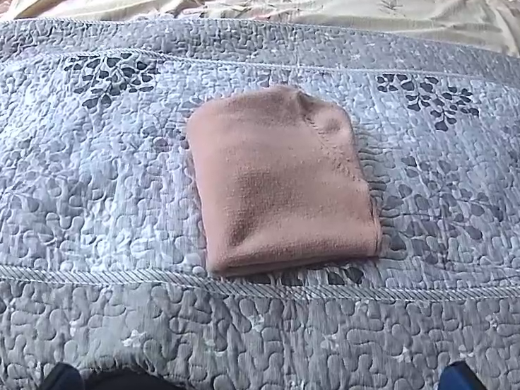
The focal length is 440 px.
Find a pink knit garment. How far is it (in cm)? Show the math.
Pixel: (280, 181)
Edges: (198, 191), (359, 165)
Span in pixels = √((359 − 198)² + (191 − 165)²) = 163 px
Physical span ≈ 21.3 cm
Depth = focal length × physical span / span in pixels = 440 × 21.3 / 163 = 57.5 cm
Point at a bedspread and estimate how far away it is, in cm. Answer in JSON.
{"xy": [9, 227], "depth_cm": 49.4}
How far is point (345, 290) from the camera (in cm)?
50.6
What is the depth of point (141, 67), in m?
0.733
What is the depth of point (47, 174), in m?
0.553
